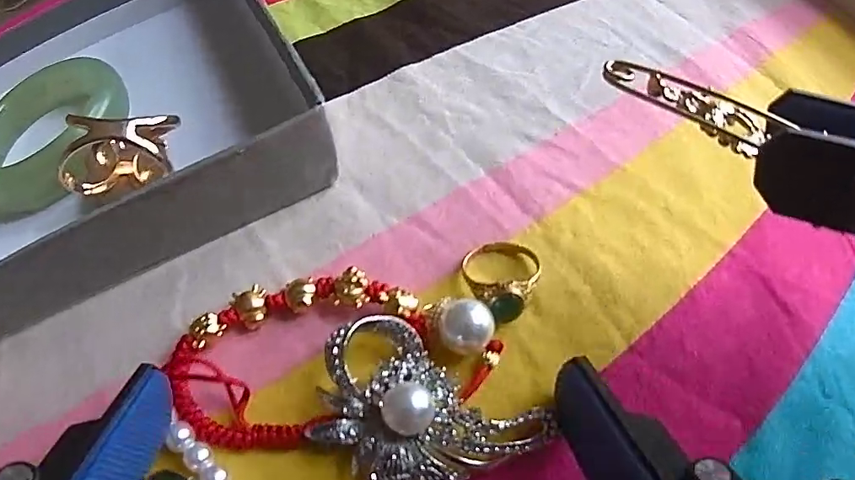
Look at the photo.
Query: The pearl located at (409, 408) is where the grey box located at (189, 28) needs to go. Does it have to move closer to the camera or farther from the camera?
A. farther
B. closer
Result: B
Query: Pretend the robot grabs the grey box located at (189, 28) and brings it to the pearl located at (409, 408). Does the gripper carry it left or right in the frame?
A. left
B. right
Result: B
Query: Toward the pearl located at (409, 408) in the image: is the gold clip located at (742, 126) moved up or down?
A. down
B. up
Result: A
Query: Along the horizontal axis of the image, is the grey box located at (189, 28) left or right of the gold clip located at (742, 126)?
A. left
B. right
Result: A
